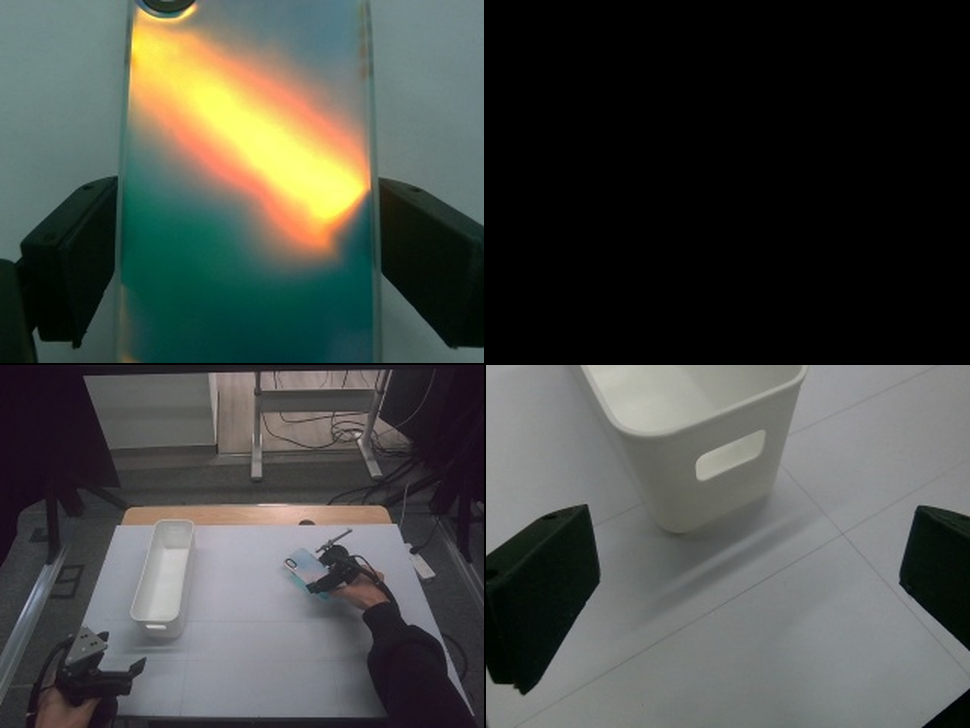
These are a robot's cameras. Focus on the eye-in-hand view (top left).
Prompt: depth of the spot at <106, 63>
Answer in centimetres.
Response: 12.2

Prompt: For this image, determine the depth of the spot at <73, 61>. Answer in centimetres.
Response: 12.1

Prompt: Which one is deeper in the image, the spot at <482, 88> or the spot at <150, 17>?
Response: spot at <482, 88>

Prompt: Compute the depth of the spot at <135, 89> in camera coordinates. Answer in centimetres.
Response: 8.3

